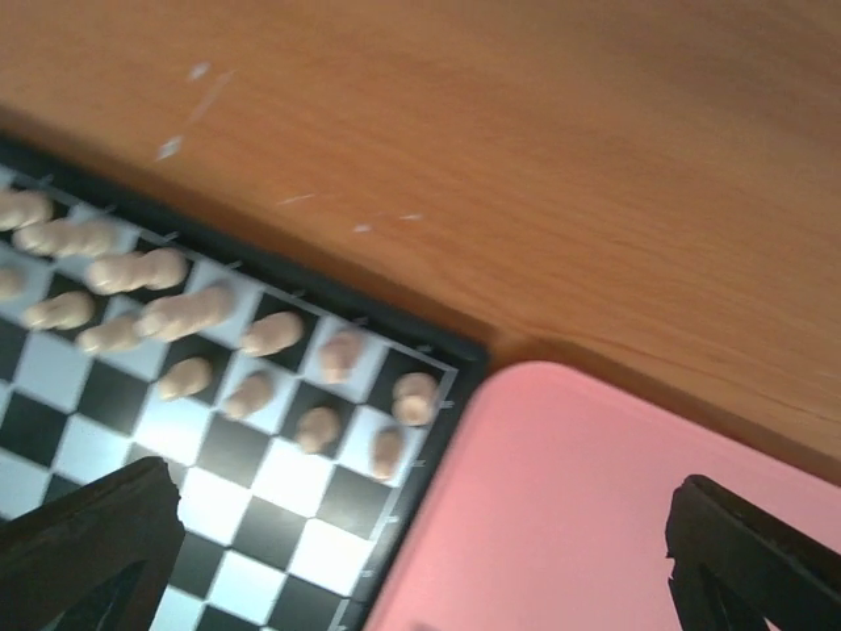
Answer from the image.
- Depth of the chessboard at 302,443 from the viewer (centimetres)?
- around 22.3 centimetres
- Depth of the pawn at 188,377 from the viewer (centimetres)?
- around 23.0 centimetres
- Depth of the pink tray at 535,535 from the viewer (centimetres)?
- around 26.1 centimetres
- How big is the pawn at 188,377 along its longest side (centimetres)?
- around 2.5 centimetres
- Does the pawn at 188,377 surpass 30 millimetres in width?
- no
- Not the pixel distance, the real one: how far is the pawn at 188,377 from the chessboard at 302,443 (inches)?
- around 2.4 inches
